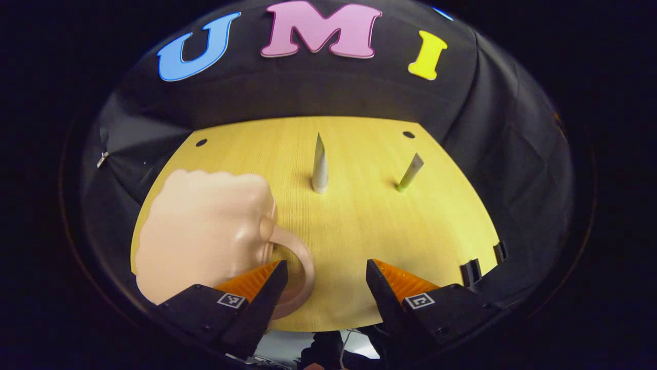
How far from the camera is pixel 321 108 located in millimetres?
576

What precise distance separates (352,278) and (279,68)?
67.7 cm

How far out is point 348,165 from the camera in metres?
0.450

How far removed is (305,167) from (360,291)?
1.183ft

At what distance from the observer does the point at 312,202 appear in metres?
0.367

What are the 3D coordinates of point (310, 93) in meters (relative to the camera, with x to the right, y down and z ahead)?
(-0.064, -0.388, 0.501)

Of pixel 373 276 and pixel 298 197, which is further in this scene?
pixel 298 197

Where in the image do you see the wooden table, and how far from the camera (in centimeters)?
(369, 225), 33.6 centimeters

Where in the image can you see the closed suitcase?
[205,225]

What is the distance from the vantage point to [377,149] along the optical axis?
50.4 cm

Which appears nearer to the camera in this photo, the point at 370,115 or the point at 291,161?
the point at 291,161

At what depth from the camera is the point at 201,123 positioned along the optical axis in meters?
0.521

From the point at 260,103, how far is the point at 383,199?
57.5cm

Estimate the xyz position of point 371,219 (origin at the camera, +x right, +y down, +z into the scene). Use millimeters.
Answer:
(95, 79, 345)

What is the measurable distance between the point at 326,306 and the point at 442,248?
0.310 metres

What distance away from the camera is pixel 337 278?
259 millimetres

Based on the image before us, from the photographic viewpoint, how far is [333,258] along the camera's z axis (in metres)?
0.285

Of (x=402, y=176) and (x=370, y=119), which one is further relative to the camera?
(x=370, y=119)

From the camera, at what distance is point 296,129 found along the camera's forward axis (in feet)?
1.819
